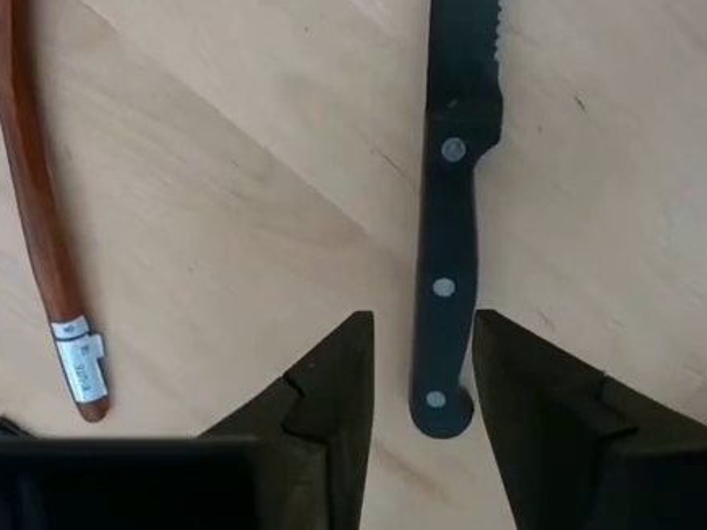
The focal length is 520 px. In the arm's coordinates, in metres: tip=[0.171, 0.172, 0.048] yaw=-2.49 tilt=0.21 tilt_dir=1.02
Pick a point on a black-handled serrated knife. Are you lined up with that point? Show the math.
Black-handled serrated knife: pixel (448, 239)
Going straight down, the gripper lands at: (438, 235)
Offset right in the picture ≈ 0.003 m
Offset up in the picture ≈ -0.001 m
Picture right, in the arm's axes = (cos(yaw), sin(yaw)) = (cos(-2.49), sin(-2.49)) = (-0.795, -0.606)
Picture up, in the arm's axes = (-sin(yaw), cos(yaw)) = (0.606, -0.795)
Move = offset right × picture right + offset up × picture up = 0.003 × (-0.795, -0.606) + (-0.001) × (0.606, -0.795) = (-0.003, -0.001) m
New position = tip + move = (0.171, 0.172) + (-0.003, -0.001) = (0.168, 0.171) m
Length of the move = √((-0.003)² + (-0.001)²) = 0.003 m
Lined up (within 0.02 m)? 0.003 < 0.02, so yes
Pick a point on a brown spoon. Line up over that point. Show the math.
Brown spoon: pixel (29, 190)
Going straight down, the gripper lands at: (438, 235)
Offset right in the picture ≈ -0.131 m
Offset up in the picture ≈ 0.006 m
Picture right, in the arm's axes = (cos(yaw), sin(yaw)) = (cos(-2.49), sin(-2.49)) = (-0.795, -0.606)
Picture up, in the arm's axes = (-sin(yaw), cos(yaw)) = (0.606, -0.795)
Move = offset right × picture right + offset up × picture up = -0.131 × (-0.795, -0.606) + 0.006 × (0.606, -0.795) = (0.108, 0.075) m
New position = tip + move = (0.171, 0.172) + (0.108, 0.075) = (0.279, 0.247) m
Length of the move = √(0.108² + 0.075²) = 0.131 m
Lined up before the move (within 0.02 m)? 0.131 ≥ 0.02, so no
